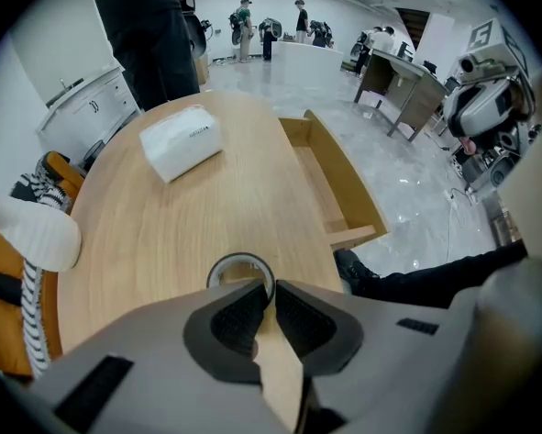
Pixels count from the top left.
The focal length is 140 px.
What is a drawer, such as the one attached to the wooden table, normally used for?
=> A drawer is normally used for storing items.
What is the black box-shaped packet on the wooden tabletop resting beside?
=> The packet is white, not black.
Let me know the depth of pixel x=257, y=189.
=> 16.3 cm
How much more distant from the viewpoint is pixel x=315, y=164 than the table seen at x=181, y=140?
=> 20.9 cm
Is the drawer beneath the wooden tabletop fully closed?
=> No, the drawer is open.
